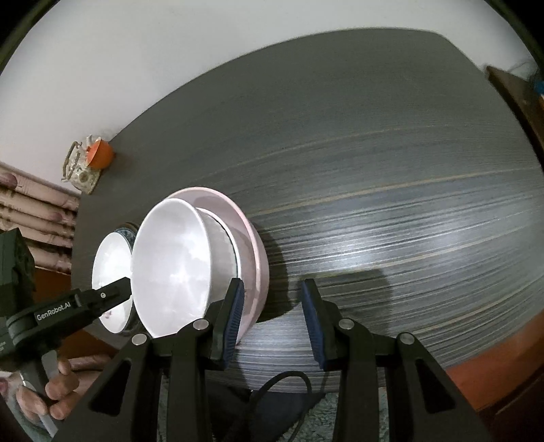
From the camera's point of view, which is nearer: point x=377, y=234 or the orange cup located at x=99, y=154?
point x=377, y=234
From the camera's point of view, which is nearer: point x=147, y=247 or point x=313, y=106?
point x=147, y=247
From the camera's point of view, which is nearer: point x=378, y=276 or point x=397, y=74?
point x=378, y=276
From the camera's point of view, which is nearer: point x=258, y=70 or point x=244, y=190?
point x=244, y=190
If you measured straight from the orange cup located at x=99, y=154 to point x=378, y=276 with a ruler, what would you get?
23.8 inches
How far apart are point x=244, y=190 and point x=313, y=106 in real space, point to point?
5.6 inches
